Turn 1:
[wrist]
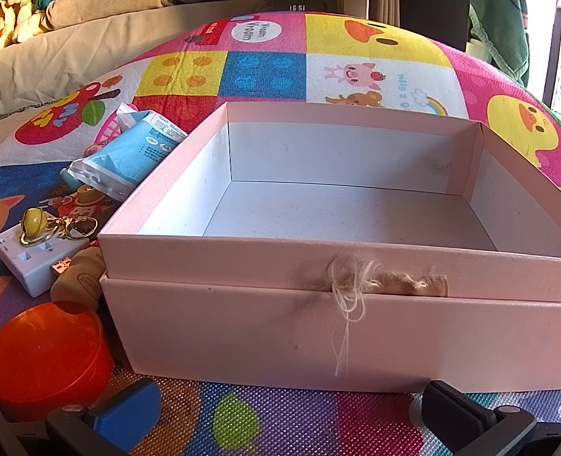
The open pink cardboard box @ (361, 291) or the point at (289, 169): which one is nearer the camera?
The open pink cardboard box @ (361, 291).

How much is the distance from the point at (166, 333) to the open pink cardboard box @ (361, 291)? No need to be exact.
~7 cm.

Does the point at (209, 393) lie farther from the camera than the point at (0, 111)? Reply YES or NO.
NO.

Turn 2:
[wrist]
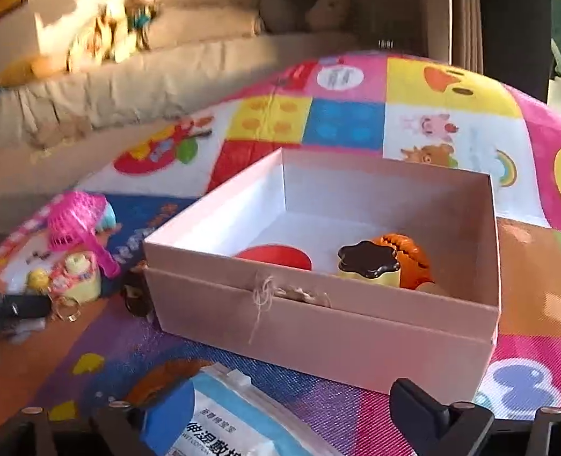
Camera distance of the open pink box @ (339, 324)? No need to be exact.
~18 cm.

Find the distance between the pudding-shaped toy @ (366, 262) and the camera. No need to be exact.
~23 cm.

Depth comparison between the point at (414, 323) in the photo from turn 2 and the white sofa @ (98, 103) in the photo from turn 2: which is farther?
The white sofa @ (98, 103) in the photo from turn 2.

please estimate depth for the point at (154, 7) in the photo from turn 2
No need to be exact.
~140 cm.

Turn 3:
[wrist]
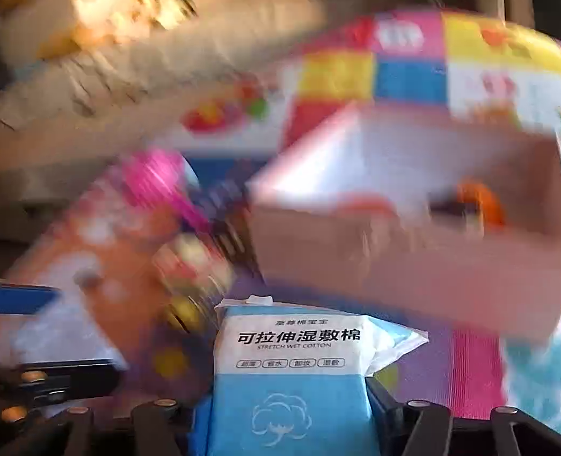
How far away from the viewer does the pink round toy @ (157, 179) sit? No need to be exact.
~41 cm.

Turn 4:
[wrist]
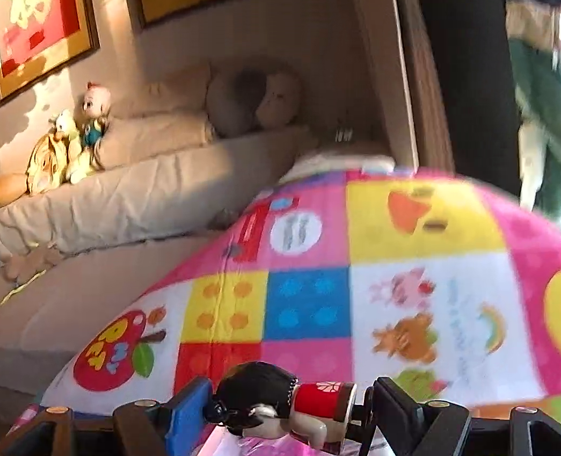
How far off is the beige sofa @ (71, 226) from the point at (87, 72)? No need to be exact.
~65 cm.

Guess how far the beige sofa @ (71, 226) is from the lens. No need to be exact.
~142 cm.

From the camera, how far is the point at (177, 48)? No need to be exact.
~136 cm.

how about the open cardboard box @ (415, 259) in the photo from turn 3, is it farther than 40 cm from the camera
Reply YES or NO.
NO.

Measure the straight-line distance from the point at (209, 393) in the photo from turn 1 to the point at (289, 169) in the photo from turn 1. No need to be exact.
~20 cm.

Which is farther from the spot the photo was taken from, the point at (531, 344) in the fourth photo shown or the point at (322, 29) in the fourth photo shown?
The point at (322, 29) in the fourth photo shown.

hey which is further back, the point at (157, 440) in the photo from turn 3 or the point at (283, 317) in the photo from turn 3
The point at (283, 317) in the photo from turn 3.

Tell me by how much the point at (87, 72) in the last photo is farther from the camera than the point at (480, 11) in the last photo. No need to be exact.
~65 cm.

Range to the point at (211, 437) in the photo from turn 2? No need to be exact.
~13 cm.

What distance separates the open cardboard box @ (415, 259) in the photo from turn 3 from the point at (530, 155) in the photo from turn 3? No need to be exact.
~20 cm.

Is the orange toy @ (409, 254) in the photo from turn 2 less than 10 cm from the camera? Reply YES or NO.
NO.

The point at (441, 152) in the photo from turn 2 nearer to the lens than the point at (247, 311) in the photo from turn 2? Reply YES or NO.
NO.

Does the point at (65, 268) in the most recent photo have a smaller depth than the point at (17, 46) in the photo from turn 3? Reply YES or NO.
YES.

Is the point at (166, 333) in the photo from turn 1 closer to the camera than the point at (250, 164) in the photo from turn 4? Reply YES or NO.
YES.

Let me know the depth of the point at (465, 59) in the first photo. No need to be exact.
~51 cm.

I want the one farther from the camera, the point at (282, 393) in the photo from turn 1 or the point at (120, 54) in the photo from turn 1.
The point at (120, 54) in the photo from turn 1.

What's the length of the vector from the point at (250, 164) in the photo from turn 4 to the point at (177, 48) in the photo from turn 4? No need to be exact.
~58 cm.

